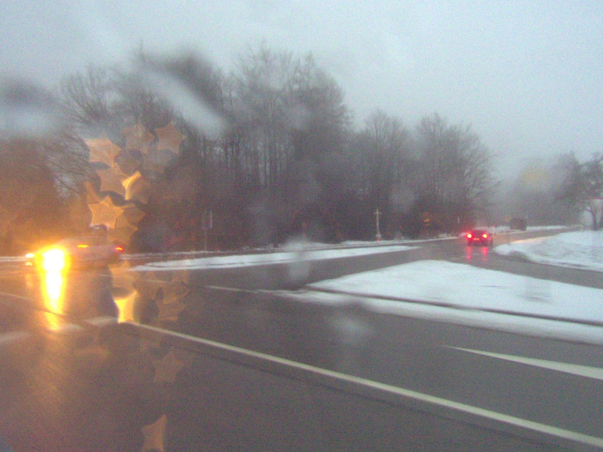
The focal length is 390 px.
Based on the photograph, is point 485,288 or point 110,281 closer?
point 485,288

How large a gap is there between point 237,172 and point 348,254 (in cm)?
1800

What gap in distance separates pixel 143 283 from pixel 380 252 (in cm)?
1788

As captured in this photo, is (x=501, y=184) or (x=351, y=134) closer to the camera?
(x=351, y=134)

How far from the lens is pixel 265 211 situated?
43145 mm

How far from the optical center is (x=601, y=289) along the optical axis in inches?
351

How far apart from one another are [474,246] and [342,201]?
16581 mm

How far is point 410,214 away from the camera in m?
56.4

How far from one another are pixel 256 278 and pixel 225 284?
147 centimetres

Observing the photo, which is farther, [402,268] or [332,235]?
[332,235]

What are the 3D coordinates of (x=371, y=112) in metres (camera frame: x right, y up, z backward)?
(0.31, 0.49, -1.77)

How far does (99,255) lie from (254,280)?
30.4ft

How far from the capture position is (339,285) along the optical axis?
972 centimetres

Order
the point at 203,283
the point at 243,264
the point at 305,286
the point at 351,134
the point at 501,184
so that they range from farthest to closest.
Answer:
the point at 501,184, the point at 243,264, the point at 203,283, the point at 305,286, the point at 351,134

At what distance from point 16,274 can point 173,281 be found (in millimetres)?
7634

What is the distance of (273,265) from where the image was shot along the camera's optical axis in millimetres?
17955

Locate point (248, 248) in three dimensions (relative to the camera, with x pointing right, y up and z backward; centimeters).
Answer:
(-493, -207, -3667)

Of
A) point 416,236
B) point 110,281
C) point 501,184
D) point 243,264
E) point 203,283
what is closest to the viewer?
point 203,283

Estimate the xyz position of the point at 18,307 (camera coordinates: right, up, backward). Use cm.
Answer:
(-588, -165, -801)

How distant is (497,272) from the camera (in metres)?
12.0

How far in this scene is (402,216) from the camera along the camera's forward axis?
5676cm

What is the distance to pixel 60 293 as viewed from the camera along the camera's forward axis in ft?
32.1

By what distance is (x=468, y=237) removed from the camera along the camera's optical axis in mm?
36548
